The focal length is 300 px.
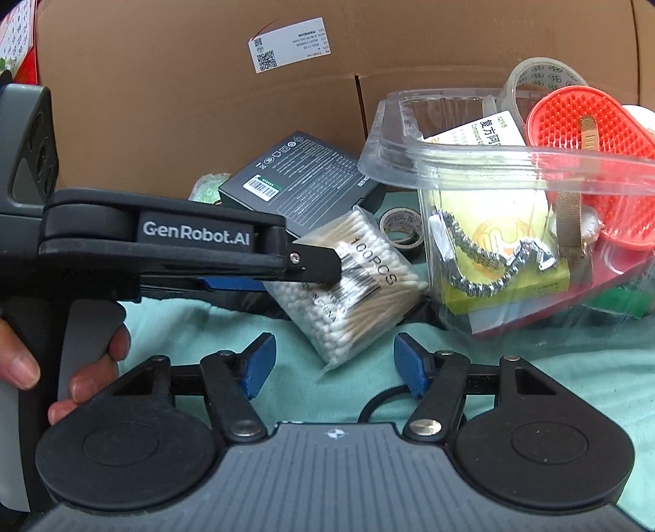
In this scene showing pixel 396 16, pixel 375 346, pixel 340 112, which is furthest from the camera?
pixel 340 112

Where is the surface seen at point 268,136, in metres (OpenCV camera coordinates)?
(-0.075, -0.143, 0.312)

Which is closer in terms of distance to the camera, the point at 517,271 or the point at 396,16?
the point at 517,271

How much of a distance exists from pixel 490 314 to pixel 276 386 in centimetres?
12.2

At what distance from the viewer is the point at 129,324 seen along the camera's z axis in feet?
0.708

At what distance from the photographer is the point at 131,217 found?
72mm

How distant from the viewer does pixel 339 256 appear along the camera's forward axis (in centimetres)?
16.4

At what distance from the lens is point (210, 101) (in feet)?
0.963

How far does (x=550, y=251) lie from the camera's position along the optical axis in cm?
11.3

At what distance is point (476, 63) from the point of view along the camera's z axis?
22.2 cm

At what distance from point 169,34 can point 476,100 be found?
346 mm

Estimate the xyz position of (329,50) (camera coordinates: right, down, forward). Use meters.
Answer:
(-0.007, -0.207, 0.242)

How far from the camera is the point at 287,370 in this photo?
0.167 m

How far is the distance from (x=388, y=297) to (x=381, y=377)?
4.5 cm

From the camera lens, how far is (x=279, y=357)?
176 mm

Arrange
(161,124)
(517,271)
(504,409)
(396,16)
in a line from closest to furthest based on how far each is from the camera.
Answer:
(504,409) < (517,271) < (396,16) < (161,124)

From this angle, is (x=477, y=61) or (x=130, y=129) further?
(x=130, y=129)

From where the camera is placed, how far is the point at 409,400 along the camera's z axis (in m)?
0.138

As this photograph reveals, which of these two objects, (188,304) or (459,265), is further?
(188,304)

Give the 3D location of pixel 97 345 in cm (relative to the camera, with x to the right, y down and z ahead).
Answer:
(-9.4, 3.2, 9.0)

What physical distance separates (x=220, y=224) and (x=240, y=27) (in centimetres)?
28.1

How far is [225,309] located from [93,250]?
160 millimetres

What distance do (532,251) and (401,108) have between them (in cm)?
12.8
